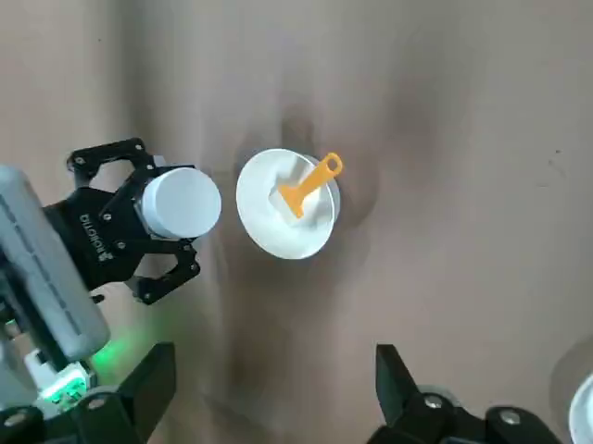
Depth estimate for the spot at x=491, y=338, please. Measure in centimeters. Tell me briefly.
The distance between the lens and the spot at x=491, y=338 is 35.6 cm.
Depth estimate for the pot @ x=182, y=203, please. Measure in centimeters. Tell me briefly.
The distance between the lens and the pot @ x=182, y=203 is 26.8 cm.
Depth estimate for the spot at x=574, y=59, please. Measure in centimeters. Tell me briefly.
The distance between the lens and the spot at x=574, y=59 is 26.6 cm.
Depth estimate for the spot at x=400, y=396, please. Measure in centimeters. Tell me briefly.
The distance between the lens and the spot at x=400, y=396 is 10.6 cm.
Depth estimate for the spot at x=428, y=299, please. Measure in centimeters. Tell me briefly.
The distance between the lens and the spot at x=428, y=299 is 37.7 cm.
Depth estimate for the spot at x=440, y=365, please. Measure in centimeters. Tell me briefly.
The distance between the lens and the spot at x=440, y=365 is 39.2 cm.
